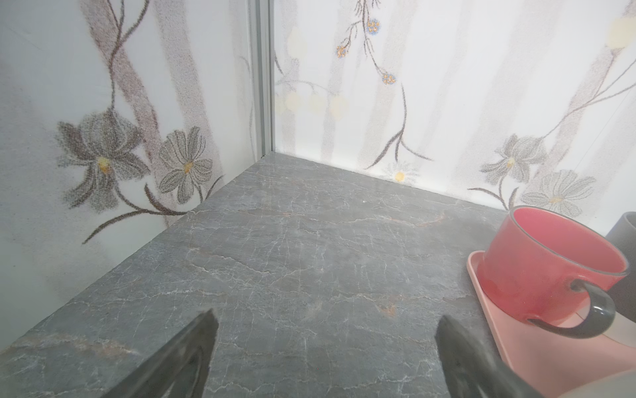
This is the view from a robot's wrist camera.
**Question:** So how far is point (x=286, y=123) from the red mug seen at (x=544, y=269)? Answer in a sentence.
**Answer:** The actual distance between point (x=286, y=123) and the red mug seen at (x=544, y=269) is close to 47.0cm.

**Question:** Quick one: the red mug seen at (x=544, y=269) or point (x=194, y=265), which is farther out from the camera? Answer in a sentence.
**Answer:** Of point (x=194, y=265) and the red mug seen at (x=544, y=269), the one with the larger depth is point (x=194, y=265).

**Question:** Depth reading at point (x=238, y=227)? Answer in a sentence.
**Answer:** In this image, the depth of point (x=238, y=227) is roughly 29.7cm.

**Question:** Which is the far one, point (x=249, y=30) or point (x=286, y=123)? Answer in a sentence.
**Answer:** Between point (x=286, y=123) and point (x=249, y=30), the one that lies farther from the camera is point (x=286, y=123).

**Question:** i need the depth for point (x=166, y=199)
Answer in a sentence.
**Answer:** The z-distance from the camera to point (x=166, y=199) is 32.4cm.

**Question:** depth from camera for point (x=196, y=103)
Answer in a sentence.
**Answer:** Point (x=196, y=103) lies at roughly 33.7cm from the camera.

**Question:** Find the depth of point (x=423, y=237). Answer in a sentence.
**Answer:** Point (x=423, y=237) lies at roughly 32.3cm from the camera.

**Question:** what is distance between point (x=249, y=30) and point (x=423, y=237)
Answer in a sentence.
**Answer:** The vector from point (x=249, y=30) to point (x=423, y=237) has a length of 44.6cm.

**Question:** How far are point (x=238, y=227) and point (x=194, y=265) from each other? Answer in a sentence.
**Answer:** As the crow flies, point (x=238, y=227) to point (x=194, y=265) is 6.9cm.

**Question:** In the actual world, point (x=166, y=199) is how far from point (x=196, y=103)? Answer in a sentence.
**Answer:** The 3D distance between point (x=166, y=199) and point (x=196, y=103) comes to 14.2cm.

